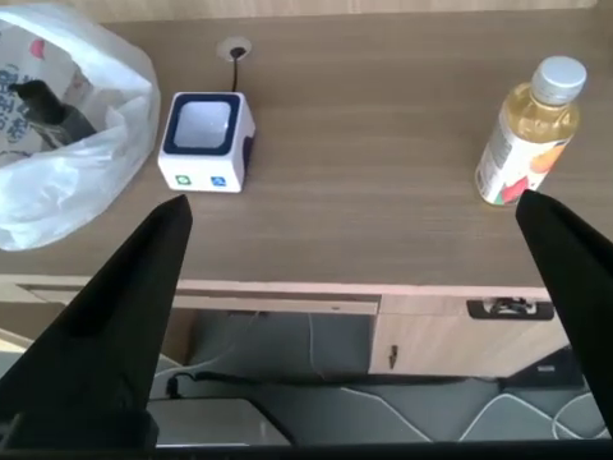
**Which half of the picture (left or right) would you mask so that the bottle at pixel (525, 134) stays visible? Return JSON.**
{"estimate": "left"}

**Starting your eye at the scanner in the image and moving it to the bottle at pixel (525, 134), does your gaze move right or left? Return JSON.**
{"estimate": "right"}

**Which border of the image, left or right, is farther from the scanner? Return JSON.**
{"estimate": "right"}

